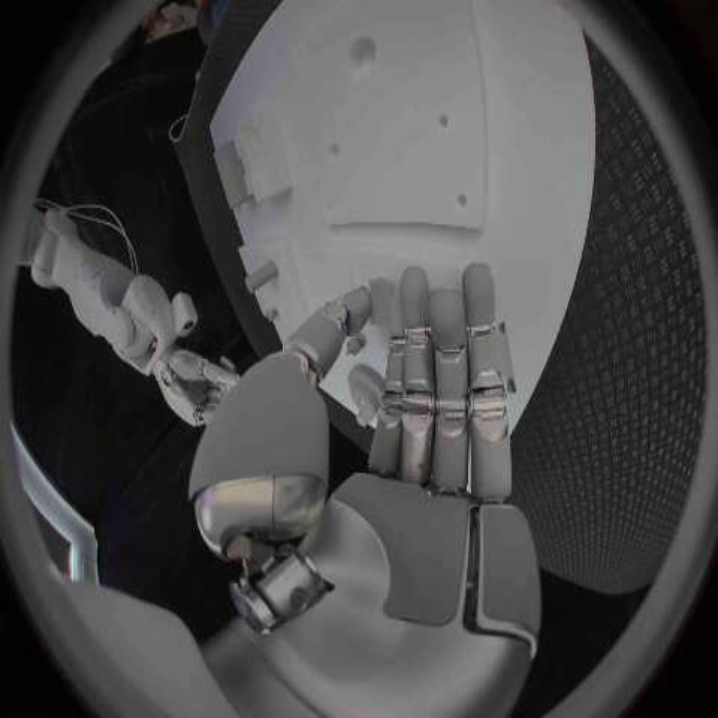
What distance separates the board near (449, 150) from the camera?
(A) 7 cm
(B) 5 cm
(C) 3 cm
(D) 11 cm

A

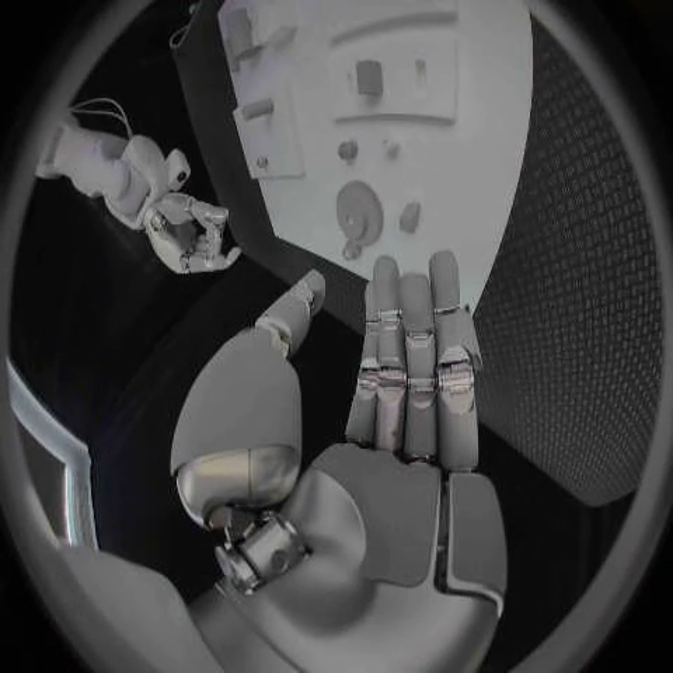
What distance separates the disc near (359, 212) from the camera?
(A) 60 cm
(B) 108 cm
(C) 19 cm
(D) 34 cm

C

